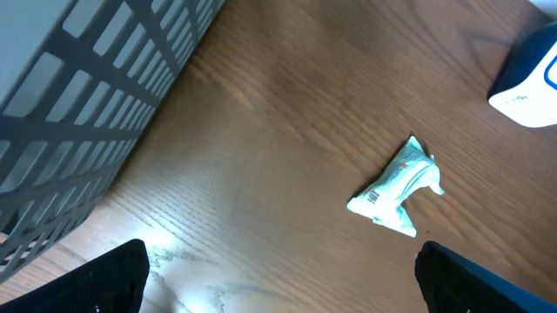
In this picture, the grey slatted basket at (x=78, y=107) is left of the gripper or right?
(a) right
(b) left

b

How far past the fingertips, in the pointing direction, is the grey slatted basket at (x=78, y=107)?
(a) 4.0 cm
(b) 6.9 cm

b

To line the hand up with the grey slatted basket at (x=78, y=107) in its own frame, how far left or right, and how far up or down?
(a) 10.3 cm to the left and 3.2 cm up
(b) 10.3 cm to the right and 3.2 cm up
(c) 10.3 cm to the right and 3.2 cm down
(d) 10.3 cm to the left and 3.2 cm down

a

